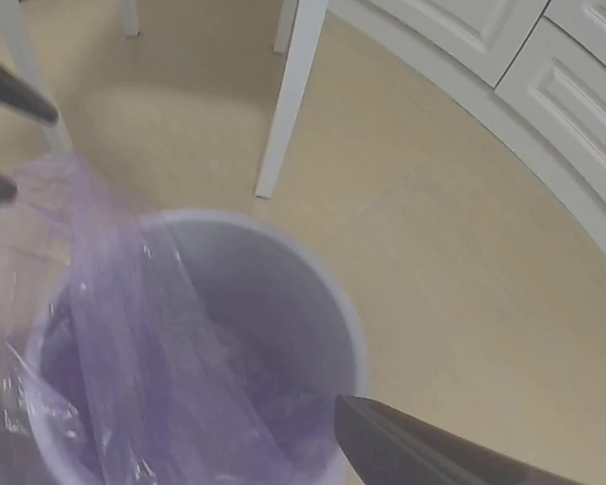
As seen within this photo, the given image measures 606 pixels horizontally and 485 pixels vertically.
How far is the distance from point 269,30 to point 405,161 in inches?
16.52

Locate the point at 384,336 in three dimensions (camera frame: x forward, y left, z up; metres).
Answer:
(0.533, -0.114, -0.126)

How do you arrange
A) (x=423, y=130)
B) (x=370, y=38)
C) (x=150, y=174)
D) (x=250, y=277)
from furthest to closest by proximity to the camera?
(x=370, y=38) > (x=423, y=130) > (x=150, y=174) > (x=250, y=277)

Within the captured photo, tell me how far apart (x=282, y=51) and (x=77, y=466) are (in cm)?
79.8

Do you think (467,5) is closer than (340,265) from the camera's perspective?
No

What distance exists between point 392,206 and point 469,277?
164mm

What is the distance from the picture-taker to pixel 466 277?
0.612 m

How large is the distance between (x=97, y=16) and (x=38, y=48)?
0.558 feet

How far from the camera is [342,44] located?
81.8 cm

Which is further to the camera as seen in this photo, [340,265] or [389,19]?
[389,19]

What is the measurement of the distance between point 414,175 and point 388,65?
300mm

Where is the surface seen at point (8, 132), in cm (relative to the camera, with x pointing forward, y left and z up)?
(51.3, 51.5, 20.3)

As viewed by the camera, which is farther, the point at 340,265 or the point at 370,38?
the point at 370,38

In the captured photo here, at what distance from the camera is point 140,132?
0.580 metres

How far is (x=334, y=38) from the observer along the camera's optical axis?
2.703 ft

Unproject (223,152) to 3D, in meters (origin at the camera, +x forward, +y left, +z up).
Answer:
(0.602, 0.125, 0.148)

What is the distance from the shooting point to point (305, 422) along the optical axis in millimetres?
286

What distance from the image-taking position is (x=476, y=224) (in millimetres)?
667

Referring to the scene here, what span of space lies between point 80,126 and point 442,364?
2.265ft

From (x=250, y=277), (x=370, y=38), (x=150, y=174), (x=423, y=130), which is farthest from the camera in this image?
(x=370, y=38)

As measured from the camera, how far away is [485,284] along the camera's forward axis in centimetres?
61.7

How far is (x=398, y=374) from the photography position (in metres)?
0.515

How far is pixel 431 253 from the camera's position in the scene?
61.5 cm
